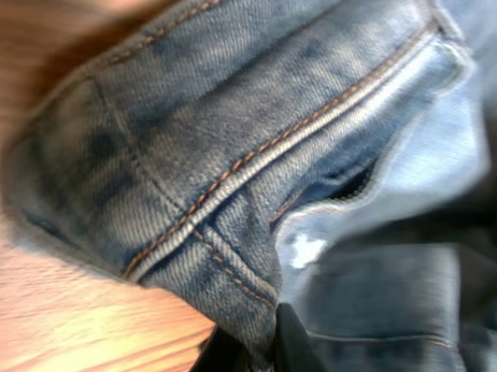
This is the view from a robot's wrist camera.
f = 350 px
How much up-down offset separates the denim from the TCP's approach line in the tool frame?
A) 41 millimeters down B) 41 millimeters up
B)
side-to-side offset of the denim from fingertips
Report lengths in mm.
4 millimeters to the right
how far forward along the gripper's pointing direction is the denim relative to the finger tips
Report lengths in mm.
12 millimeters
